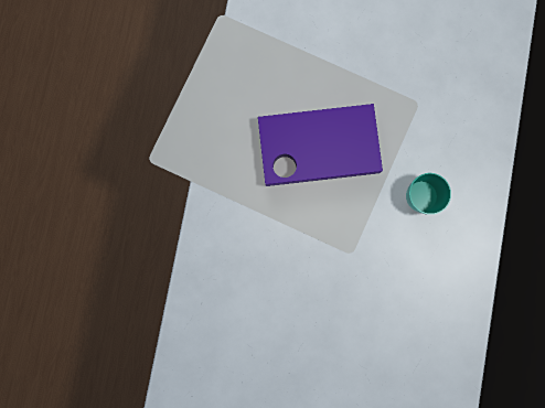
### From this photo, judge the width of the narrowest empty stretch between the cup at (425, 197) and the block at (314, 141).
5.1 cm

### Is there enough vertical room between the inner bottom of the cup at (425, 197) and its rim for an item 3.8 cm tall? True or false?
true

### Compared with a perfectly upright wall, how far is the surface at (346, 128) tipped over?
90 degrees

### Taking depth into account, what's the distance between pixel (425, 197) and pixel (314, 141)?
22.1 cm

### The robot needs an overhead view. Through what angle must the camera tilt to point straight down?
3 degrees

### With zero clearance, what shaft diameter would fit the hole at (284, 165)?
4.1 cm

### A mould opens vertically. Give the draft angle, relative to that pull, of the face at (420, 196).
90 degrees

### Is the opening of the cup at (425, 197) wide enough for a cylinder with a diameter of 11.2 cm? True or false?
false

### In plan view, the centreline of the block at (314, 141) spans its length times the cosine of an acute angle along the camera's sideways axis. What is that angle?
6 degrees

